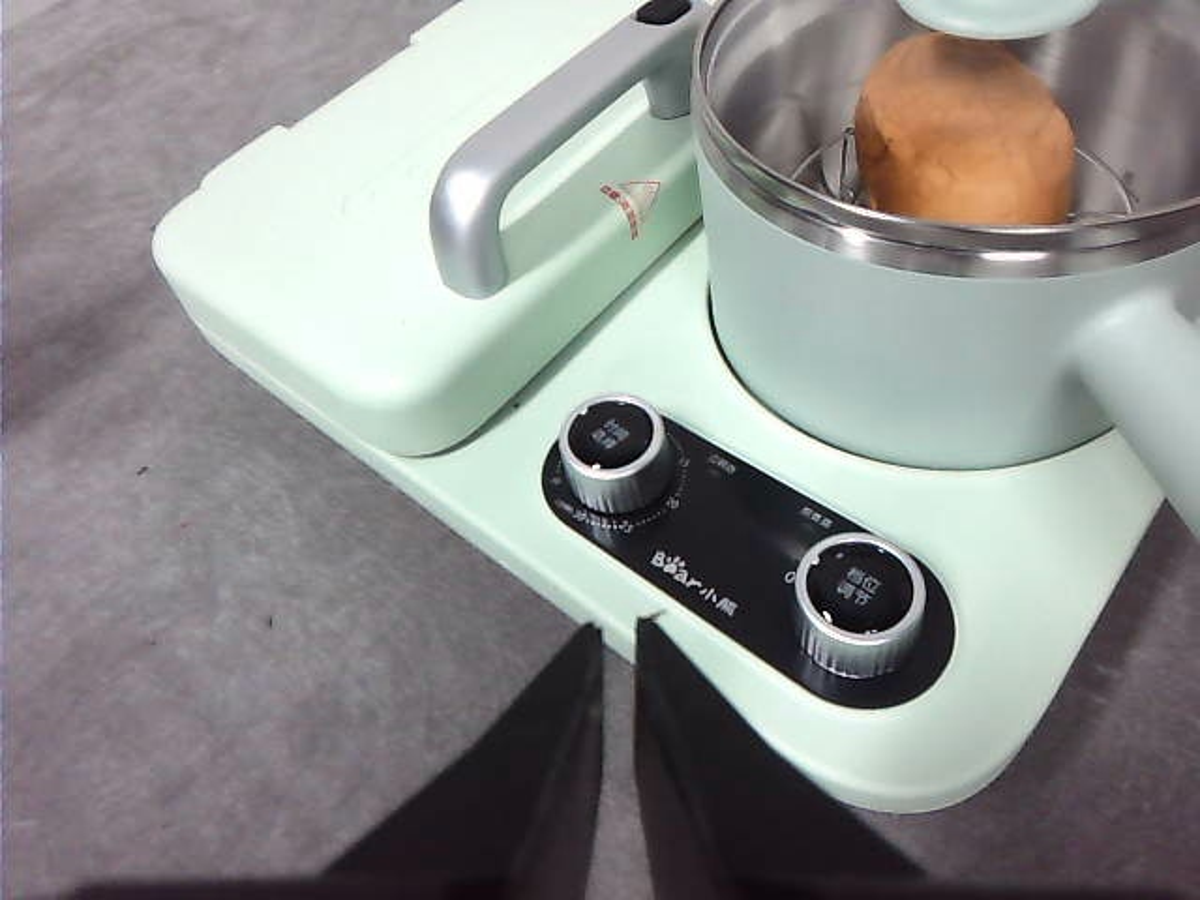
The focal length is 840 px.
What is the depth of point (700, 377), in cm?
29.5
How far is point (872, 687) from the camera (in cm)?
22.4
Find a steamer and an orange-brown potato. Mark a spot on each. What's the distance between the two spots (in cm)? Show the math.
Steamer: at (900, 355), depth ≈ 22.3 cm
Orange-brown potato: at (960, 134), depth ≈ 22.1 cm
Gap in the image plane ≈ 5.9 cm
Depth gap = 22.3 − 22.1 = 0.2 cm
Straight-line distance = √(gap in the image plane² + depth gap²) = √(5.9² + 0.2²) = 5.9 cm
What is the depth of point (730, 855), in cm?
6.8
